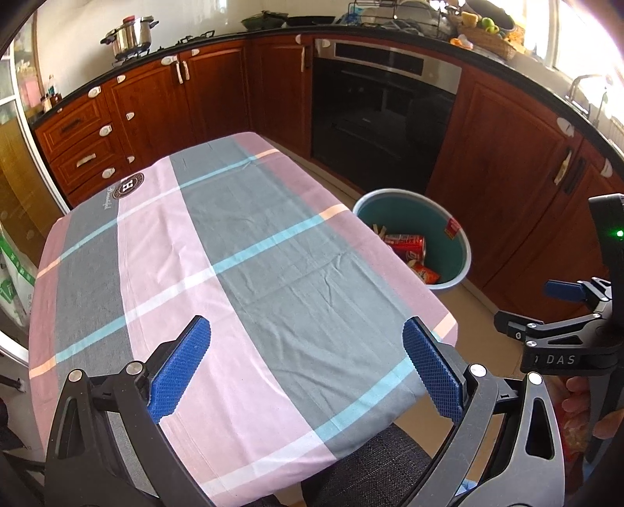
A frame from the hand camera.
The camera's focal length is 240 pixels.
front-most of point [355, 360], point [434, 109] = point [355, 360]
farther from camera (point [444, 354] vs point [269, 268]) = point [269, 268]
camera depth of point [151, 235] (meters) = 0.303
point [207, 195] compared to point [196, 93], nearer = point [207, 195]
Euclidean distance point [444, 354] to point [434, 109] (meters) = 0.707
